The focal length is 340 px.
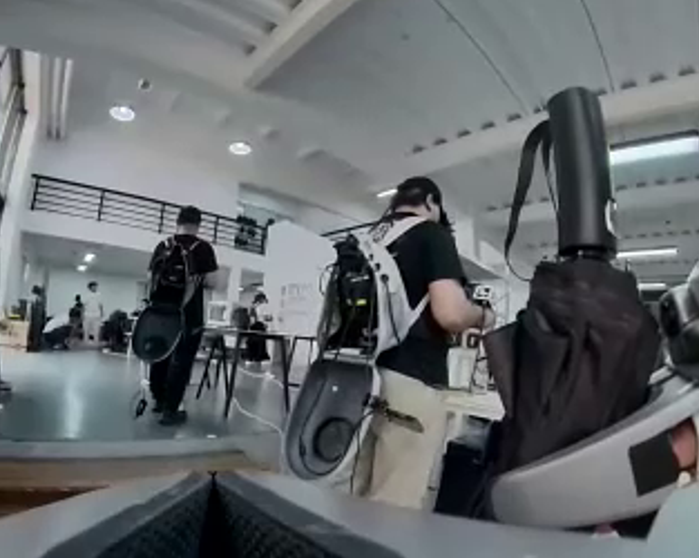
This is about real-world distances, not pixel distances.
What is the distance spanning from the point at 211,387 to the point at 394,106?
3310 mm

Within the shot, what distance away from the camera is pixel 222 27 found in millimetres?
1809

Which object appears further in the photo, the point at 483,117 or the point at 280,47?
the point at 483,117

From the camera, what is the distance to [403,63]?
91.76 inches

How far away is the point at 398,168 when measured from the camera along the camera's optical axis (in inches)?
142.06

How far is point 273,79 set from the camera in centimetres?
222.1

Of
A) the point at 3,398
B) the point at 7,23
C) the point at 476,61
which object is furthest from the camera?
the point at 476,61

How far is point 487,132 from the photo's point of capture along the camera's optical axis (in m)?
3.141

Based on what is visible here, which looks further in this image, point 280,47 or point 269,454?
point 269,454

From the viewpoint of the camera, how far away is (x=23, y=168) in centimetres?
359.6

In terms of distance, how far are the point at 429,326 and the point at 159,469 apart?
1512mm

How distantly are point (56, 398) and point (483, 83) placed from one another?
159.84 inches

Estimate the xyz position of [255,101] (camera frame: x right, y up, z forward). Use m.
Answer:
(-0.593, 1.306, 2.276)

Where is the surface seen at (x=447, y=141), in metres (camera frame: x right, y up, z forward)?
(0.992, 1.299, 3.367)

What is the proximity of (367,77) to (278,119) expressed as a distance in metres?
0.734

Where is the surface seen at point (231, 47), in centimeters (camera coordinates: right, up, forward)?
(-66.6, 159.4, 198.5)

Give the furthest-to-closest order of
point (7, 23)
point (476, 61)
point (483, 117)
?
point (483, 117), point (476, 61), point (7, 23)

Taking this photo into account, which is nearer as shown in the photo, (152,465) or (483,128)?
(152,465)

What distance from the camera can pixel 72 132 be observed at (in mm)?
4311

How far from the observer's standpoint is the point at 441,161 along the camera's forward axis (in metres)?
3.420

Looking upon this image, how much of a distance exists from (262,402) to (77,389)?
71.05 inches

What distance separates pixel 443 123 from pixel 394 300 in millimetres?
2474

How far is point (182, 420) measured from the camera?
2.102m
